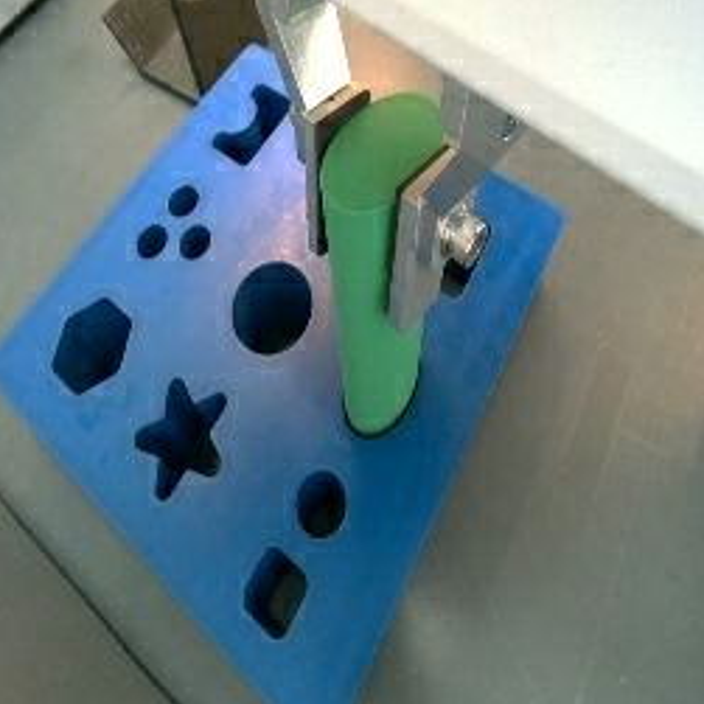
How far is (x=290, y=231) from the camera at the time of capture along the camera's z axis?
24.9 centimetres

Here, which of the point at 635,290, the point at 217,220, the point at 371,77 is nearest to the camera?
the point at 217,220

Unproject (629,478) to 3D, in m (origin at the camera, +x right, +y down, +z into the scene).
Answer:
(0.152, 0.052, 0.242)

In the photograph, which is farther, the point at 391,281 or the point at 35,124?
the point at 35,124

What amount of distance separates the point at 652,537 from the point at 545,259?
0.401 ft

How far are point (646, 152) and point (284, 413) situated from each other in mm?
171

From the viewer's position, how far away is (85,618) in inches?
8.45

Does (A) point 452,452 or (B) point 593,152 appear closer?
(B) point 593,152

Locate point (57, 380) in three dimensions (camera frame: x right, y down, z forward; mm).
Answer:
(-153, 11, 222)

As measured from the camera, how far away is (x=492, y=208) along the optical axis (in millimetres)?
248

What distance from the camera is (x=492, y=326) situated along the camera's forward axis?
222 millimetres

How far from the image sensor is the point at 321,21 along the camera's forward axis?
0.398 ft

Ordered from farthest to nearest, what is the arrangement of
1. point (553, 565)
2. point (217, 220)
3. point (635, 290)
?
point (635, 290), point (217, 220), point (553, 565)

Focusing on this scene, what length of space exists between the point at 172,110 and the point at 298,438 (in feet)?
0.887

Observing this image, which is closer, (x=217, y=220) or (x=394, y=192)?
(x=394, y=192)

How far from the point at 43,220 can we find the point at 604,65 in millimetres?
380

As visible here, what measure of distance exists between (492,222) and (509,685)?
0.581ft

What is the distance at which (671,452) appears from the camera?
0.804 ft

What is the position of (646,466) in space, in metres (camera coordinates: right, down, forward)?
(0.162, 0.048, 0.243)

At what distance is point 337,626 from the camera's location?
0.582ft

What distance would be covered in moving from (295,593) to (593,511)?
161mm

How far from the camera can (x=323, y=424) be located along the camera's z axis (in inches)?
8.18

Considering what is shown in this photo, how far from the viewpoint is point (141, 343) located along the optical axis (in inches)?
8.95
